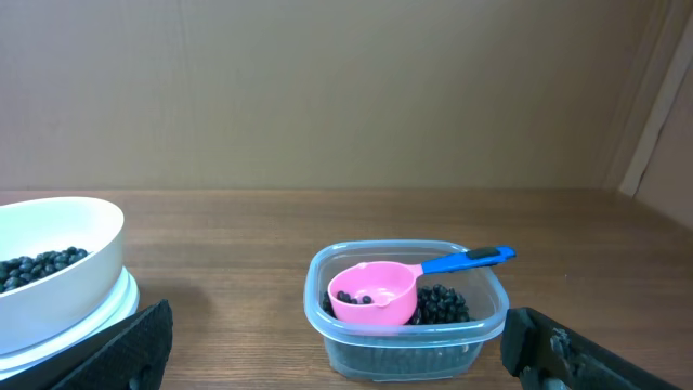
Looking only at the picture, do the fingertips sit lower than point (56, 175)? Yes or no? Yes.
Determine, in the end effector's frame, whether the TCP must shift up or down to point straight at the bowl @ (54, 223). Down.
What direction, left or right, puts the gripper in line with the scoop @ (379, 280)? Right.
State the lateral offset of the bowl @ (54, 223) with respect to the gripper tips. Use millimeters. Left: 296 millimeters.
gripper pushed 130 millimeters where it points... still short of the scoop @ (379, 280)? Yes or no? Yes.
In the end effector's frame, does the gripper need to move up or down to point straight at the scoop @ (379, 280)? Down.
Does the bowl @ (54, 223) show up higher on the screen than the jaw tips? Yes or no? Yes.
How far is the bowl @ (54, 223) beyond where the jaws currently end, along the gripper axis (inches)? 9.3 inches.
